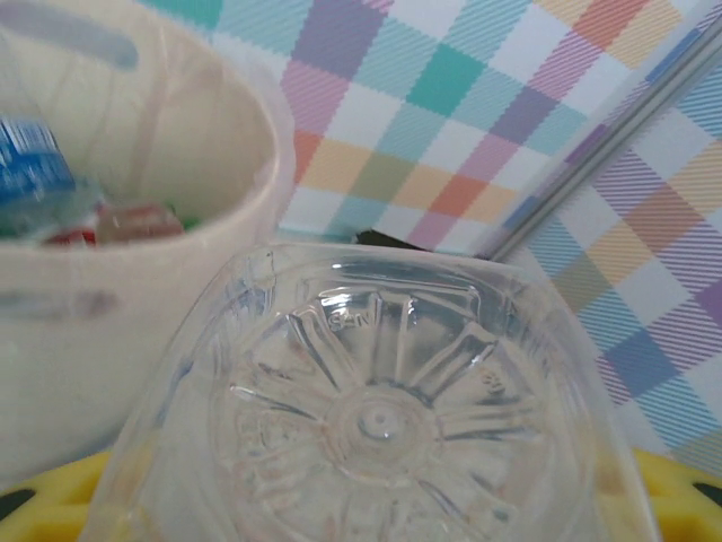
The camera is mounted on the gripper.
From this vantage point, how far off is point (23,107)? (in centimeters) 34.9
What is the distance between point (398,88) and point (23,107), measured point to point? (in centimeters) 42.3
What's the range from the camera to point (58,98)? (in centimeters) 35.5
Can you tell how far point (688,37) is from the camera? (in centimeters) 68.6
